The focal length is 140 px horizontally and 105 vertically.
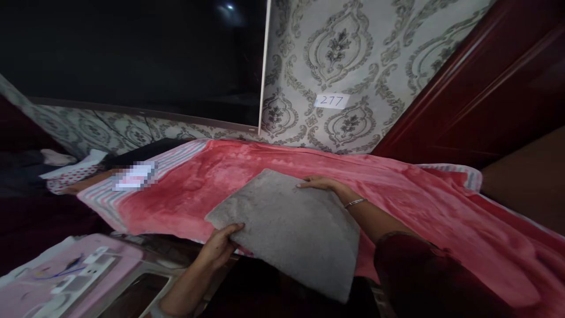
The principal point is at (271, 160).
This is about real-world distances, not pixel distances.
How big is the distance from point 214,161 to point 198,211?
26.8 centimetres

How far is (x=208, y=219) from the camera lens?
331 mm

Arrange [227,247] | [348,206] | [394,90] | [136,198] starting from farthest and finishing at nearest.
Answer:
[394,90]
[136,198]
[348,206]
[227,247]

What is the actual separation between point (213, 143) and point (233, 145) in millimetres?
99

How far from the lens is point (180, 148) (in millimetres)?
711

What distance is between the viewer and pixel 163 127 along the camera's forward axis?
864mm

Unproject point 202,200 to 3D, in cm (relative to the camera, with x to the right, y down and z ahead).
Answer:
(-21.0, 16.2, 42.9)

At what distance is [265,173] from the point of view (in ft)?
1.700

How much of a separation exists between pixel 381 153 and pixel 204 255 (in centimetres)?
90.4

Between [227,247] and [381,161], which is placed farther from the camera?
[381,161]

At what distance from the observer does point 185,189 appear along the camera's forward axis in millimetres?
458

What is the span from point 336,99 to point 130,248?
1075 mm

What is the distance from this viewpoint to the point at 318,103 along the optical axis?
61.7cm

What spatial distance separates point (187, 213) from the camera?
0.387m

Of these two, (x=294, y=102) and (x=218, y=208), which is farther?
(x=294, y=102)

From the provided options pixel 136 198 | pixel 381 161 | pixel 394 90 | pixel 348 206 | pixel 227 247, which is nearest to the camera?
pixel 227 247

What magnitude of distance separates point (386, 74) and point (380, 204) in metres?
0.596

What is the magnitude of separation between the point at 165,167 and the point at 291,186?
1.631 feet

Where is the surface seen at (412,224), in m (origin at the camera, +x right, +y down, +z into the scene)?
(0.417, 0.254, 0.424)

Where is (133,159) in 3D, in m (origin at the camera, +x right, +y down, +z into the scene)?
(-0.617, 0.000, 0.631)

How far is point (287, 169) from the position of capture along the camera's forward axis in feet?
1.978

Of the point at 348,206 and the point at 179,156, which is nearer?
the point at 348,206

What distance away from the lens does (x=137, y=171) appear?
0.526 metres
